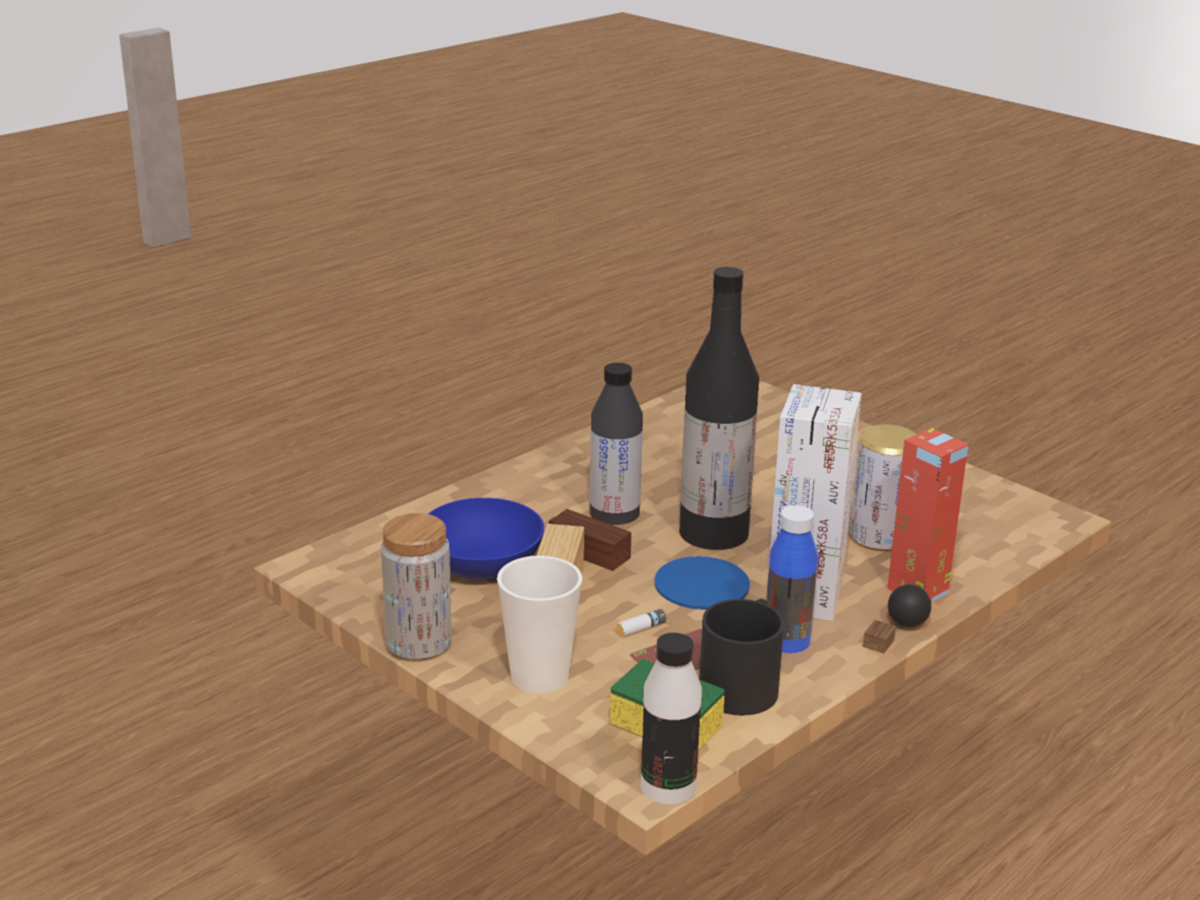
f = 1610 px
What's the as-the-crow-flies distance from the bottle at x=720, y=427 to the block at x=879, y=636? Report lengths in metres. Best guess: 0.27 m.
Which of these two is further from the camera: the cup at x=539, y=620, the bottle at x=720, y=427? The bottle lies farther out.
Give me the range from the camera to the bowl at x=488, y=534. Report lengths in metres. Somewhere near 1.72 m.
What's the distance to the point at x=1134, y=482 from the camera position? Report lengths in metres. About 3.47 m from the camera.
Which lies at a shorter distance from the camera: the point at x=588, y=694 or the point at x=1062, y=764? The point at x=588, y=694 is in front.
